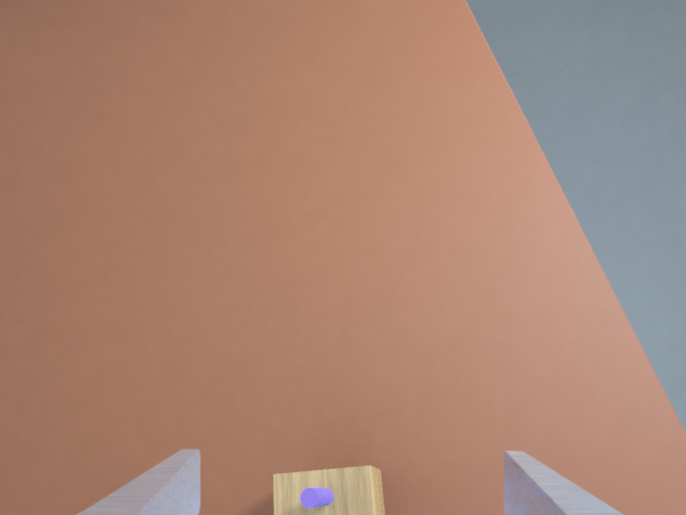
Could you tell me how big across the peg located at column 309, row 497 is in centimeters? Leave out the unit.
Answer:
0.8
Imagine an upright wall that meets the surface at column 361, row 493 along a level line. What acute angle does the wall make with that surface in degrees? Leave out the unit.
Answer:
90
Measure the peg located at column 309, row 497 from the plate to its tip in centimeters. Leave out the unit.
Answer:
4.1
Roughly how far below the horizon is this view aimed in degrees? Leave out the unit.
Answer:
64
